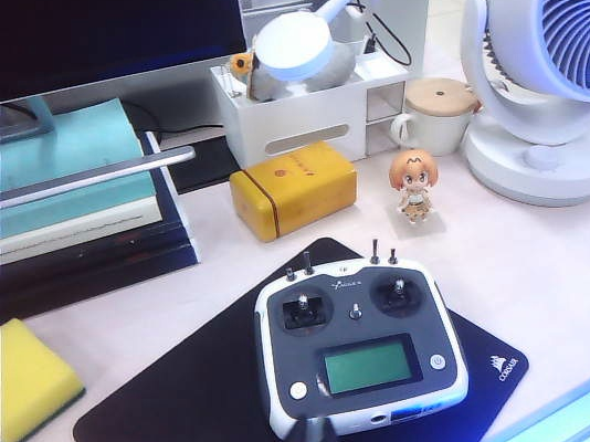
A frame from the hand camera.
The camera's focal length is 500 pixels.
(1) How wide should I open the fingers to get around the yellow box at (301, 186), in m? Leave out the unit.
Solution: 0.090
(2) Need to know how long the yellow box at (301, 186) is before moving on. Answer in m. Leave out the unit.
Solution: 0.151
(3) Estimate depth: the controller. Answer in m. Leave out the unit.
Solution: 0.428
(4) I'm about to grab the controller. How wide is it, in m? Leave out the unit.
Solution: 0.171
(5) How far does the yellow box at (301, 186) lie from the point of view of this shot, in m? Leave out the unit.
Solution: 0.585
